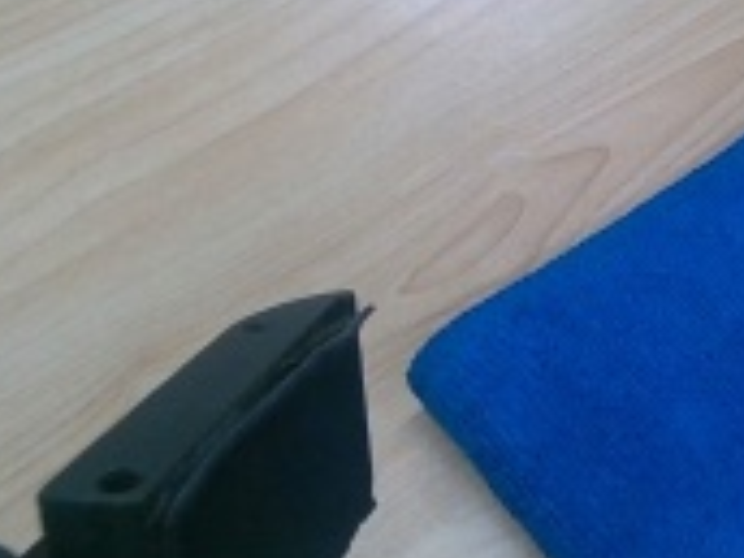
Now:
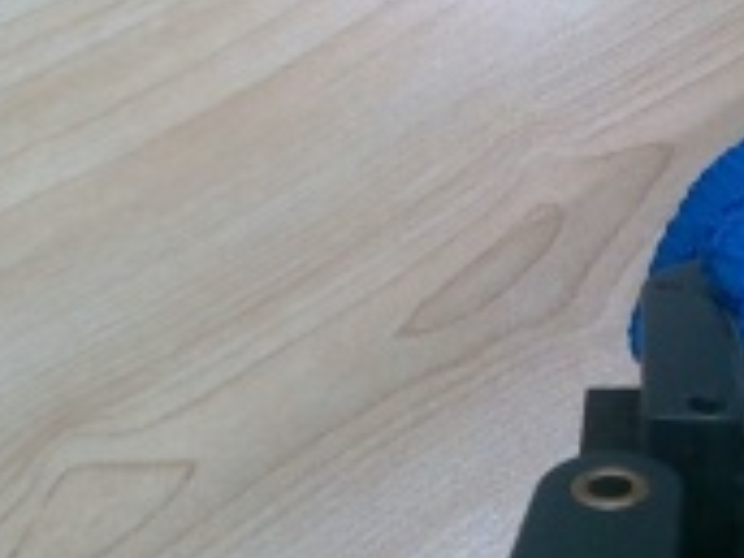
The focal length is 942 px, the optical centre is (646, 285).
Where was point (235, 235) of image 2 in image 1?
[270, 220]
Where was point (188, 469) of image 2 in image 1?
hidden
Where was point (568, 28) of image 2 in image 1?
[526, 58]
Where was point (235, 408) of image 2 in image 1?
hidden
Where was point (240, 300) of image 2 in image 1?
[277, 269]
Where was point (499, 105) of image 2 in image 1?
[473, 119]
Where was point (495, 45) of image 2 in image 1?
[468, 72]
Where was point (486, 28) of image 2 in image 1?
[461, 58]
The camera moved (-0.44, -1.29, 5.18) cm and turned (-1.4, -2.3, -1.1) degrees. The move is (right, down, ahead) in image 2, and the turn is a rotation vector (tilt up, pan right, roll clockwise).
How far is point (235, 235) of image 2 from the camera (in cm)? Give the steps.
In image 1: (270, 220)
Lens distortion: small
Corrected for the turn = (270, 220) rotated by (1.4, 2.3, 1.1) degrees = (314, 191)
Disparity in x = 314 - 235 = 79 px
Pixels from centre = 314 - 646 = -332 px
Depth = (focal length · move right - pixels from centre · move ahead) / disparity = (942 · (-0.44) - (-332) · 5.18) / 79 = (-414.48 - (-1719.76)) / 79 = 1305.28 / 79 = 16.5 cm
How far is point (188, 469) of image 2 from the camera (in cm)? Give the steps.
In image 1: hidden, so can't triangulate
Depth ≈ 14.6 cm
